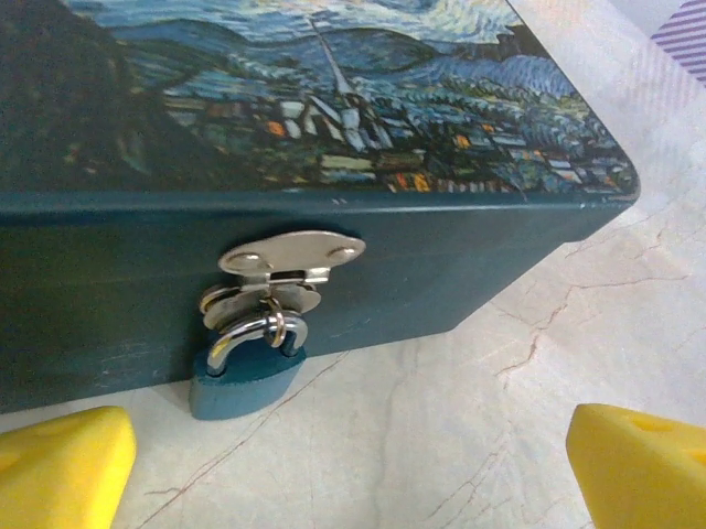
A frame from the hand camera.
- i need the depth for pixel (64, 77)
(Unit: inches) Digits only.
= 2.2
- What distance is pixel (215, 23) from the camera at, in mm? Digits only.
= 72
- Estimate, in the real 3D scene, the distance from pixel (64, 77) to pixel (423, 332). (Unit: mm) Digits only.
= 114
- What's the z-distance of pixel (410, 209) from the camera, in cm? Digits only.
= 6.8
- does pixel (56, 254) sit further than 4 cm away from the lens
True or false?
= True
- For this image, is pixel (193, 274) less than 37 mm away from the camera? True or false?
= False
